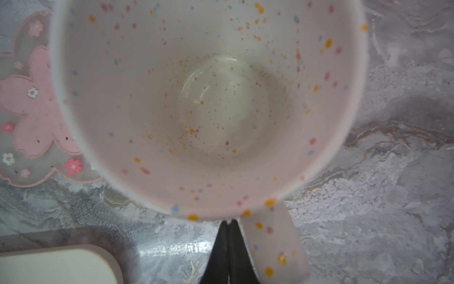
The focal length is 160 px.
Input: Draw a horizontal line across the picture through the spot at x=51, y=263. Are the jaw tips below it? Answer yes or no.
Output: No.
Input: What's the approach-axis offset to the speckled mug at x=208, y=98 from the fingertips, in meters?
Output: 0.072 m.
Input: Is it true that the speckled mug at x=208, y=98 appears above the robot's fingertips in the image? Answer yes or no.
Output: Yes.
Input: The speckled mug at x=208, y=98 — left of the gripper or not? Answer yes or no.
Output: Yes.
